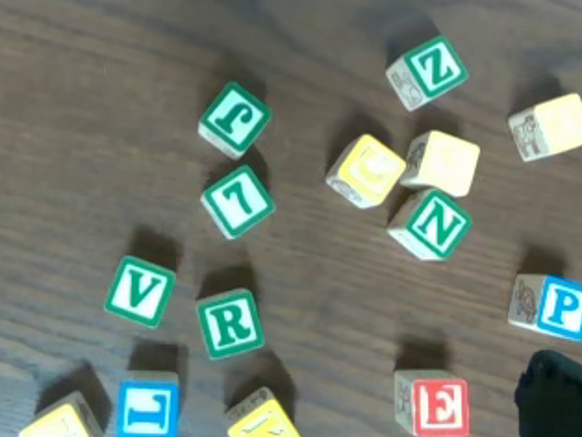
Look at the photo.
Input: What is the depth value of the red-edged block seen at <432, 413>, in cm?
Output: Depth: 32.0 centimeters.
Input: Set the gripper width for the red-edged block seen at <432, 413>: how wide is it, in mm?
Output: That'd be about 38 millimeters.
